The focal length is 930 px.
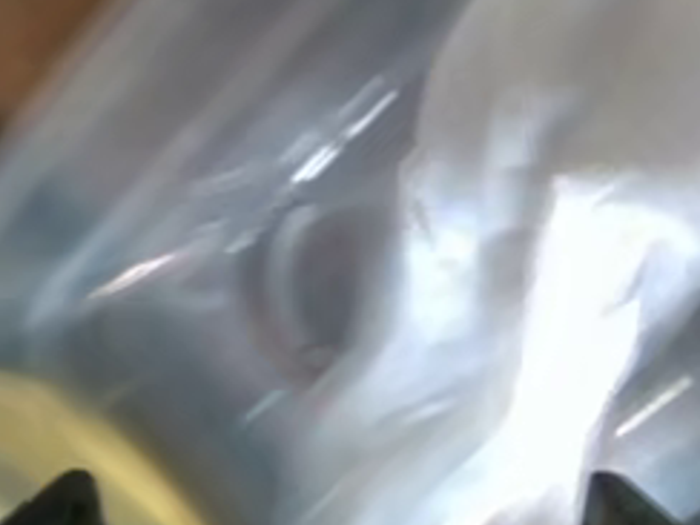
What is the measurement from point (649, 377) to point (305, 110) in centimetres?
9.0

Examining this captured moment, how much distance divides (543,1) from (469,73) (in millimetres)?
19

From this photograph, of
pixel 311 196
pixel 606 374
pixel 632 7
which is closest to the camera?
pixel 632 7

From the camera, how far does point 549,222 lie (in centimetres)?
17.4

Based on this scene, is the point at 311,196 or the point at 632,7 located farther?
the point at 311,196

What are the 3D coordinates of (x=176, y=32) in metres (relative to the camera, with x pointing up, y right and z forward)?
(0.053, -0.040, 0.213)

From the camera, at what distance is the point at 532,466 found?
184mm

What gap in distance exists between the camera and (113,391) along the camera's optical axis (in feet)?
0.730

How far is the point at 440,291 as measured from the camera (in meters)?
0.183

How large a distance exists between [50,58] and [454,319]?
0.393 ft

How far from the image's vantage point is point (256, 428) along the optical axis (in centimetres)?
21.1

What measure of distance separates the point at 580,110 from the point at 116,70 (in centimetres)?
11.2

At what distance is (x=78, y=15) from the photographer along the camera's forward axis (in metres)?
0.221

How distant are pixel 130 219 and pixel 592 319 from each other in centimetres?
10.8

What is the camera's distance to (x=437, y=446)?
0.187m

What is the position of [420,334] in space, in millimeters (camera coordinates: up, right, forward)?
(-14, 14, 186)

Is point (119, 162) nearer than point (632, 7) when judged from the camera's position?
No

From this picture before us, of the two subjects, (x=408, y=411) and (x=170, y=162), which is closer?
(x=408, y=411)

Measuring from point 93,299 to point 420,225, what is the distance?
85 mm

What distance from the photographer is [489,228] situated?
0.178 metres

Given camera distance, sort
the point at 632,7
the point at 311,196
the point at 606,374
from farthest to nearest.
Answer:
1. the point at 311,196
2. the point at 606,374
3. the point at 632,7

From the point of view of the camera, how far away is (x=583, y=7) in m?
0.166

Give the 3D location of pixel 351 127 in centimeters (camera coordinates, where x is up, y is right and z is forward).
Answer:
(2.9, 0.0, 19.8)
